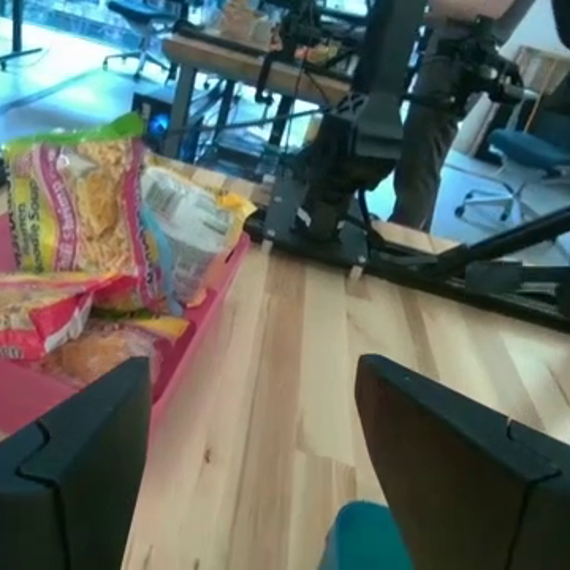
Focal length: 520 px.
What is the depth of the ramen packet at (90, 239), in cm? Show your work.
Actual size ≈ 13.0 cm
Opposite edges: (66, 131), (105, 307)
Apparent size = √((105 - 66)² + (307 - 131)²) = 180 px
Distance from the camera = focal length × actual size / apparent size = 520 × 13.0 / 180 = 37.6 cm
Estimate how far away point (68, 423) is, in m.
0.073
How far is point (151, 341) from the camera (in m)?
0.347
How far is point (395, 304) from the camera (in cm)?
56.3
